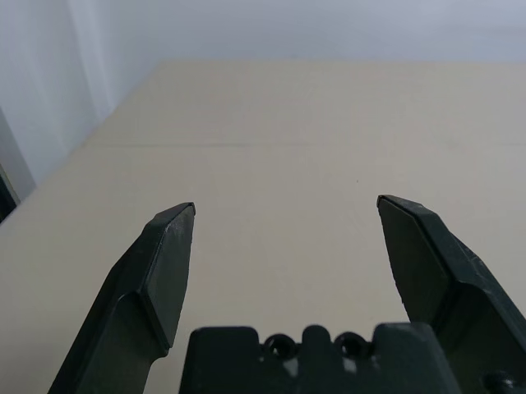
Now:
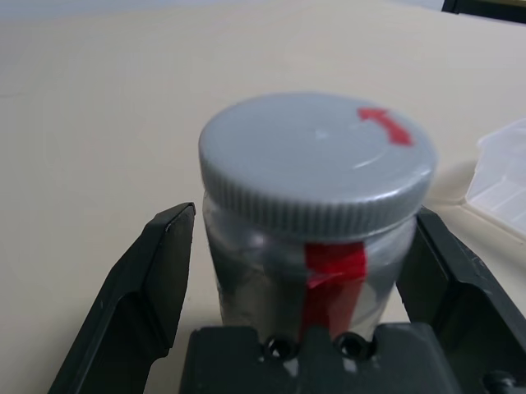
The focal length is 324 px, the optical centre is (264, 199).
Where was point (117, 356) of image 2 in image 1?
on the gripper
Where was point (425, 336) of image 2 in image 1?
on the gripper
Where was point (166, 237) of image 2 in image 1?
on the gripper
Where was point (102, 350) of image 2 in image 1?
on the gripper
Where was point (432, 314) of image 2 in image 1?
on the gripper
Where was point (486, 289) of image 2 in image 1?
on the gripper
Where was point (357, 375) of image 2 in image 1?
on the gripper
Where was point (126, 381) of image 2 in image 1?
on the gripper
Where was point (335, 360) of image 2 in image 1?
on the gripper
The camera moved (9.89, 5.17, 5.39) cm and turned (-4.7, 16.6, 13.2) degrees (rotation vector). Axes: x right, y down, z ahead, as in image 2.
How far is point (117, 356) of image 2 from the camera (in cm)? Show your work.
Match in image 1: it moves with the camera, so can't triangulate
Estimated depth ≈ 7.4 cm
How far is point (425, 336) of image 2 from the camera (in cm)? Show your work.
Match in image 1: it moves with the camera, so can't triangulate
Estimated depth ≈ 6.2 cm
